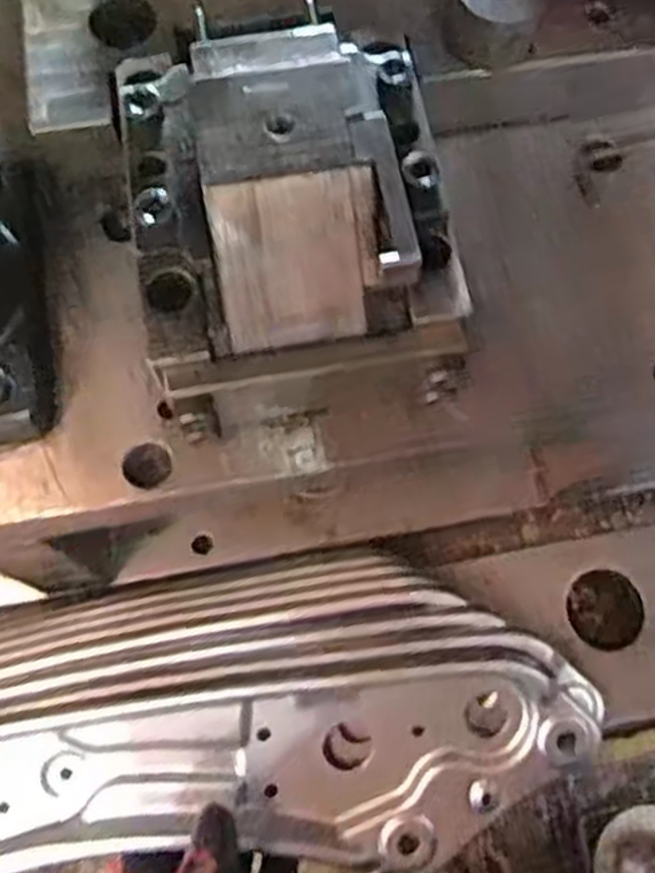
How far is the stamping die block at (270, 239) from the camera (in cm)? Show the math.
Endpoints: (203, 25), (275, 380)
Actual size ≈ 15.0 cm
Size in pixels = √((275 - 203)² + (380 - 25)²) = 362 px
Focal length ≈ 930 px
Distance = focal length × actual size / size in pixels = 930 × 15.0 / 362 = 38.5 cm
